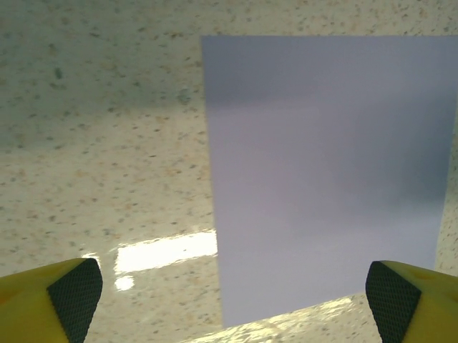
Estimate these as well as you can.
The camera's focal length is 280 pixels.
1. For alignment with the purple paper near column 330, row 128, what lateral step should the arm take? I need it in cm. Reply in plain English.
6.5 centimetres right or so.
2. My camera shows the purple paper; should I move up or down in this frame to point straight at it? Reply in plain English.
I'd say up.
